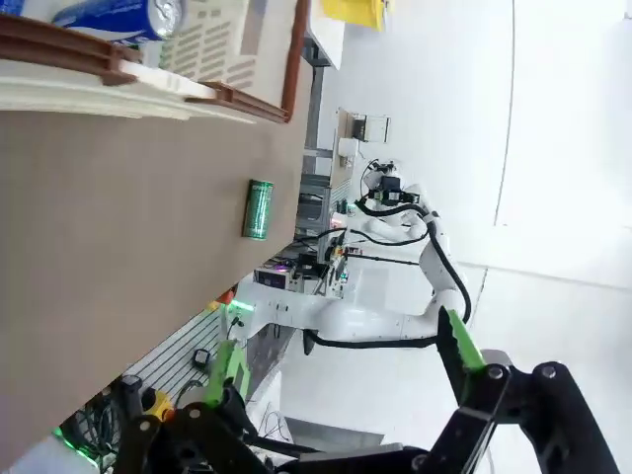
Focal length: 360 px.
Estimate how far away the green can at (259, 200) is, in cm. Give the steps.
Real size: about 13.0 cm
Edge pixels: (254, 239), (262, 180)
Size in pixels = sqrt((262 - 254)^2 + (239 - 180)^2) = 60 px
Depth = focal length * real size / size in pixels = 360 * 13.0 / 60 = 78.0 cm
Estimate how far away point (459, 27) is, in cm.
352.7
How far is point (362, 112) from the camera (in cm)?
418.9
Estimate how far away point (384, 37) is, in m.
3.84
